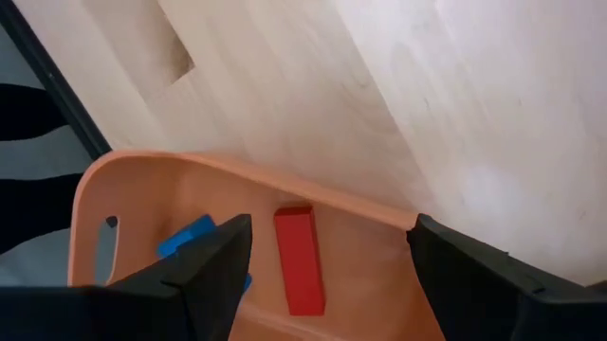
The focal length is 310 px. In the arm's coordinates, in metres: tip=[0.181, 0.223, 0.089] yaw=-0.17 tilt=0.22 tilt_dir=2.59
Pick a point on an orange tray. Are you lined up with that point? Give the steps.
Orange tray: at (142, 189)
Spot straight below the gripper: (352, 161)
Gap right in the picture ≈ -0.121 m
Gap up in the picture ≈ -0.013 m
Picture right, in the arm's axes = (cos(yaw), sin(yaw)) = (cos(-0.17), sin(-0.17)) = (0.986, -0.169)
Picture up, in the arm's axes = (-sin(yaw), cos(yaw)) = (0.169, 0.986)
Move = gap right · picture right + gap up · picture up = -0.121 · (0.986, -0.169) + (-0.013) · (0.169, 0.986) = (-0.122, 0.008) m
Goal = tip + move = (0.181, 0.223) + (-0.122, 0.008) = (0.059, 0.231) m
Distance to move = √((-0.122)² + 0.008²) = 0.122 m
Lined up (within 0.02 m)? 0.122 ≥ 0.02, so no
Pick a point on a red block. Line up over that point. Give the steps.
Red block: at (299, 261)
Spot straight below the gripper: (352, 161)
Gap right in the picture ≈ -0.030 m
Gap up in the picture ≈ -0.066 m
Picture right, in the arm's axes = (cos(yaw), sin(yaw)) = (cos(-0.17), sin(-0.17)) = (0.986, -0.169)
Picture up, in the arm's axes = (-sin(yaw), cos(yaw)) = (0.169, 0.986)
Move = gap right · picture right + gap up · picture up = -0.030 · (0.986, -0.169) + (-0.066) · (0.169, 0.986) = (-0.041, -0.060) m
Goal = tip + move = (0.181, 0.223) + (-0.041, -0.060) = (0.140, 0.163) m
Distance to move = √((-0.041)² + (-0.060)²) = 0.073 m
Lined up already (within 0.02 m)? 0.073 ≥ 0.02, so no
